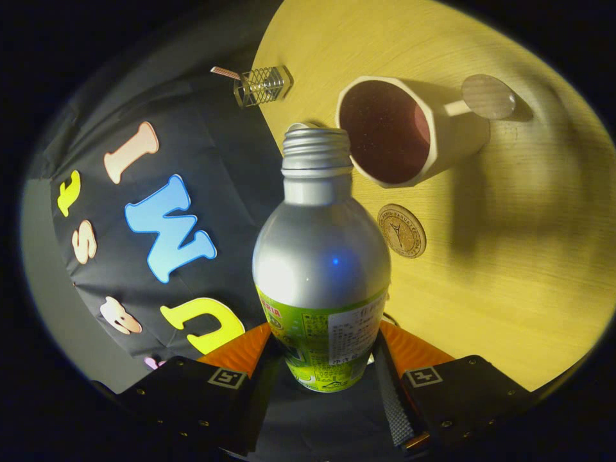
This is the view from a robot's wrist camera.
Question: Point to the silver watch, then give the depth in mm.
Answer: Not visible

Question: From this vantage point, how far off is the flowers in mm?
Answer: Not in the image

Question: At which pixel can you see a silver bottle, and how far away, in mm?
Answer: (321,256), 75 mm

